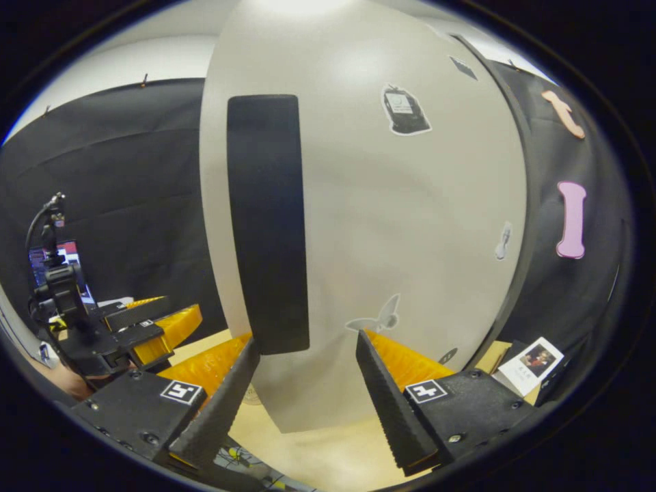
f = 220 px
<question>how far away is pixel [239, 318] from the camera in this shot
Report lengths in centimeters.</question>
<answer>13.0 cm.</answer>
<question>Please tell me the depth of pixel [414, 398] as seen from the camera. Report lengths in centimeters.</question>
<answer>Looks like 6.3 cm.</answer>
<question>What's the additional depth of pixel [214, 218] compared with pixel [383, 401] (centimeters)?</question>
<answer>3.2 cm.</answer>
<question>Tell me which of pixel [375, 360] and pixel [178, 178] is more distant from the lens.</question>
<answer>That would be pixel [178, 178].</answer>
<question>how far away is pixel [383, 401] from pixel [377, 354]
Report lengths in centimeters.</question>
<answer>Best guess: 3.4 cm.</answer>
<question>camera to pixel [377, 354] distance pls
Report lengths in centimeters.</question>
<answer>I'd say 11.1 cm.</answer>
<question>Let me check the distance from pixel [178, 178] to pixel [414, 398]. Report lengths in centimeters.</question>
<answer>That's roughly 77.8 cm.</answer>
